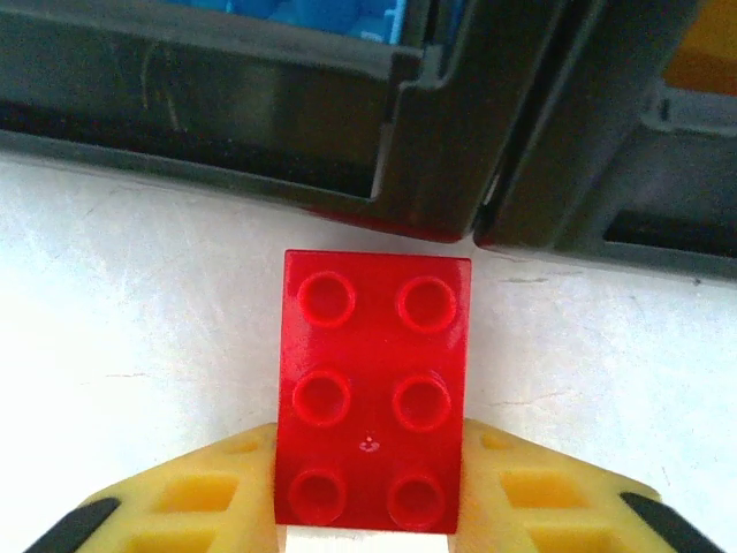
> Tell me if the spot at pixel (39,340) is beyond 0.05 metres from the camera. True or false?
True.
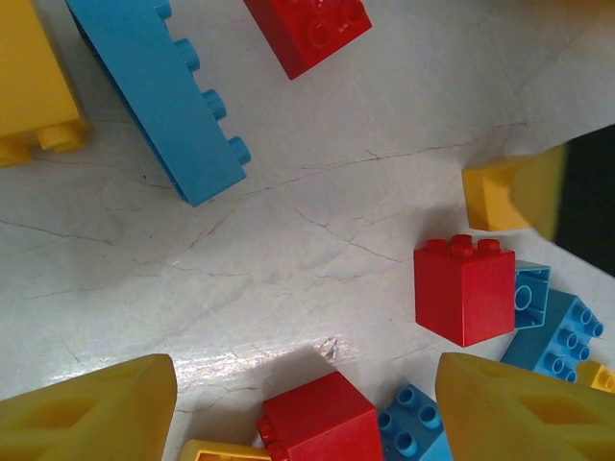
> Tell me if the spot at pixel (113,203) is beyond 0.098 metres from the camera. True or false?
True.
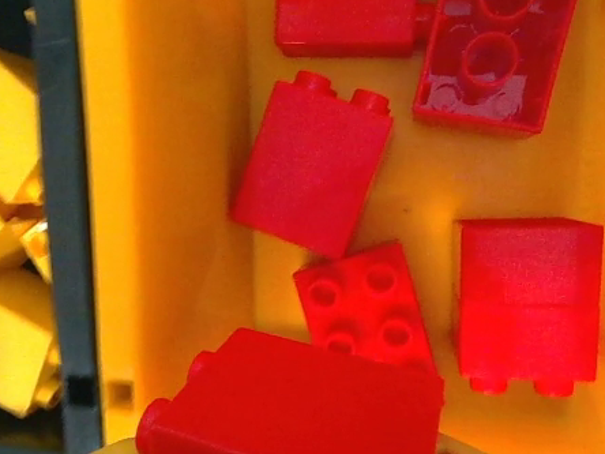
> Tell me if the spot at pixel (86,445) is beyond 0.06 metres from the camera. True or false?
True.
